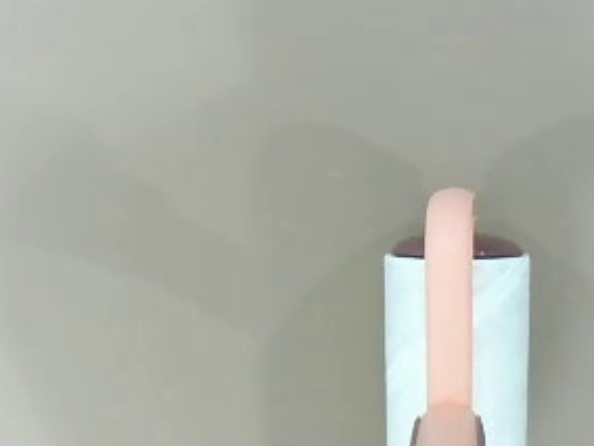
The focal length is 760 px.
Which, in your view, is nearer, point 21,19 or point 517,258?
point 517,258

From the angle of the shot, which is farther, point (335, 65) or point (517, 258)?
point (335, 65)

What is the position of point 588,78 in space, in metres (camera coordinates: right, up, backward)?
(0.096, 0.050, -0.239)

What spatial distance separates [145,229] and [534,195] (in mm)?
133

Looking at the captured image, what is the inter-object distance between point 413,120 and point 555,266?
0.069 meters

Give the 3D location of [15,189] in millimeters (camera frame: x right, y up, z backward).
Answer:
(-104, 14, -269)

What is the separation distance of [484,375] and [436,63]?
0.354 feet

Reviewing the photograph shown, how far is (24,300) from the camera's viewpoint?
272 millimetres

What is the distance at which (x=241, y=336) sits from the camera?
0.261m

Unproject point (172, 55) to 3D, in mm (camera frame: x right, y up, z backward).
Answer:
(-44, 58, -258)

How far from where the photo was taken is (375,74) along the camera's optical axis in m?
0.249

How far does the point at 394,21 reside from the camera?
247mm

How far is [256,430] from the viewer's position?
0.863 ft

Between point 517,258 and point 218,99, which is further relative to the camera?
point 218,99

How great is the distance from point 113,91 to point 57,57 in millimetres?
26

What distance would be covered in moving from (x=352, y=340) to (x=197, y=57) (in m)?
0.110

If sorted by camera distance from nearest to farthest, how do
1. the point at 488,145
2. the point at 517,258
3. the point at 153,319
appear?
the point at 517,258, the point at 488,145, the point at 153,319

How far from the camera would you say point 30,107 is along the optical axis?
0.266 metres

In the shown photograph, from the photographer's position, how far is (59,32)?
0.263 metres

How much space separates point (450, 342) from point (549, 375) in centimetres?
9.3

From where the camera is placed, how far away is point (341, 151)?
0.252m

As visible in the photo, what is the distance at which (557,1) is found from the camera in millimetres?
238

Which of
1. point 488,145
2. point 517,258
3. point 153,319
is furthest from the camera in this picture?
point 153,319
